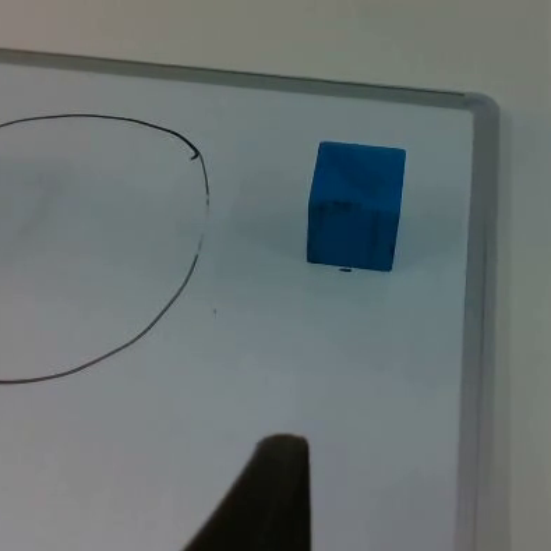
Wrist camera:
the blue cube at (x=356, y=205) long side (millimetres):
71
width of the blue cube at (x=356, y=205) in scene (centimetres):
5
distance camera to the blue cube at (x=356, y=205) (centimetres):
44
